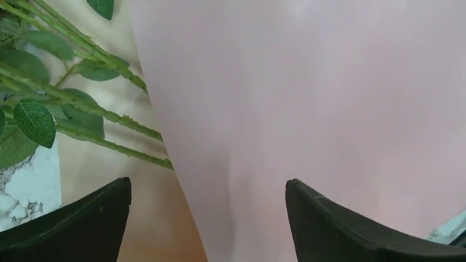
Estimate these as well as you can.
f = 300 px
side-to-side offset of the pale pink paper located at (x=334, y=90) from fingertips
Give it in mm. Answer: right: 94 millimeters
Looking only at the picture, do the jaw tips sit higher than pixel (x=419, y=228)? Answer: yes
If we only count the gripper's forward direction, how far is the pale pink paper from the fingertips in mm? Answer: 101 millimeters
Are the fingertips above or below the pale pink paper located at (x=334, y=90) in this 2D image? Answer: below
